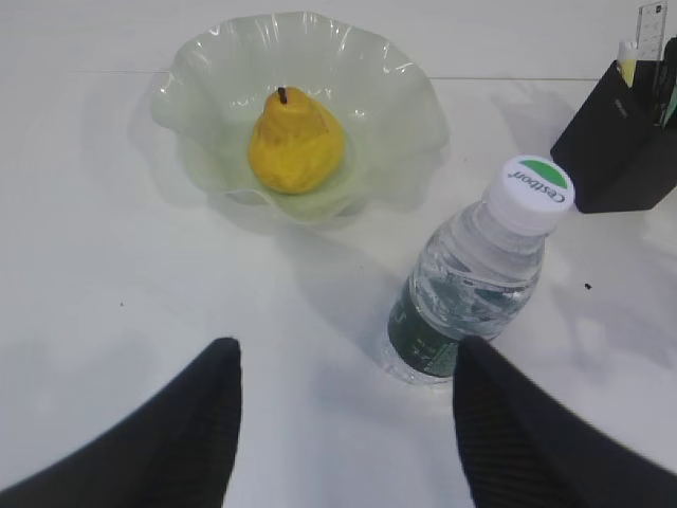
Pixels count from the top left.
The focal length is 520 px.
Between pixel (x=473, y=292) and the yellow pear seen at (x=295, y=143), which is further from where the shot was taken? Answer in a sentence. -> Between the yellow pear seen at (x=295, y=143) and pixel (x=473, y=292), the greater distance from the camera belongs to the yellow pear seen at (x=295, y=143).
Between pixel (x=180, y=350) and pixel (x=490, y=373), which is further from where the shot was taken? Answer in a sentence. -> Between pixel (x=490, y=373) and pixel (x=180, y=350), the greater distance from the camera belongs to pixel (x=180, y=350).
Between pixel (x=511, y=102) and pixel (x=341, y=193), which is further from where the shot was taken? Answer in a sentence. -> Between pixel (x=341, y=193) and pixel (x=511, y=102), the greater distance from the camera belongs to pixel (x=511, y=102).
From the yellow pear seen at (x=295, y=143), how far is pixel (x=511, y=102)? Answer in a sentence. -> As the crow flies, the yellow pear seen at (x=295, y=143) to pixel (x=511, y=102) is 10 in.
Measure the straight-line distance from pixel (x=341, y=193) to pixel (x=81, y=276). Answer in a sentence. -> Pixel (x=341, y=193) and pixel (x=81, y=276) sit about 8 in from each other.
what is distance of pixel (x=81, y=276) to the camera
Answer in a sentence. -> In camera coordinates, pixel (x=81, y=276) has a depth of 14 in.
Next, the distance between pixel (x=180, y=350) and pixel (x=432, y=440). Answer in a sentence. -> Measured in 3D, the distance from pixel (x=180, y=350) to pixel (x=432, y=440) is 7 in.
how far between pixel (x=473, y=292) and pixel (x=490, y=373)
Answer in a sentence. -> distance from pixel (x=473, y=292) to pixel (x=490, y=373) is roughly 6 in
